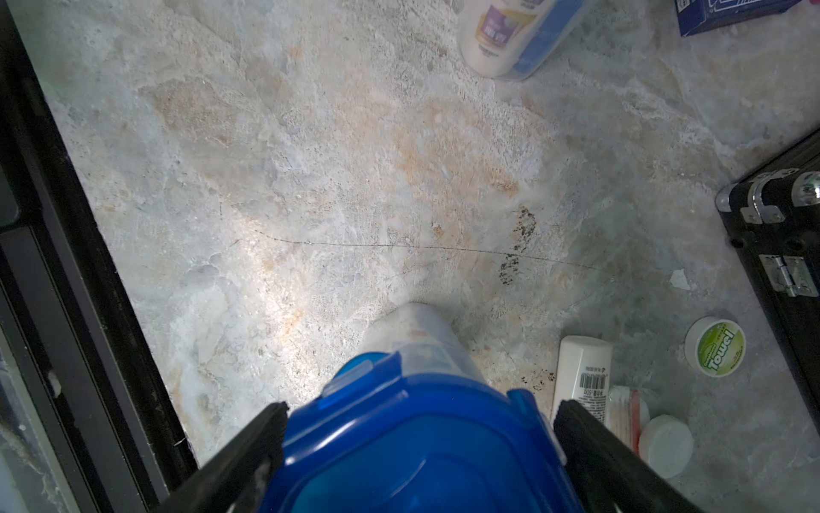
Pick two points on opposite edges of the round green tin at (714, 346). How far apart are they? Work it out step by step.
Actual span ≈ 4.6 cm
Edges: (708, 376), (720, 319)
Apparent span = √((720 − 708)² + (376 − 319)²) = 58 px
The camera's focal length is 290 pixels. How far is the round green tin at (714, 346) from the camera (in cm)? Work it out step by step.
Depth = focal length × actual span ÷ apparent span = 290 × 4.6 ÷ 58 = 23.0 cm
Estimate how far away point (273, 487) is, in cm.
7.5
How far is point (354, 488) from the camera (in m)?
0.07
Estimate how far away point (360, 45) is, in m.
0.20
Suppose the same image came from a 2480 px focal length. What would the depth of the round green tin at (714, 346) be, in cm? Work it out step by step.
Depth = focal length × actual span ÷ apparent span = 2480 × 4.6 ÷ 58 = 196.7 cm
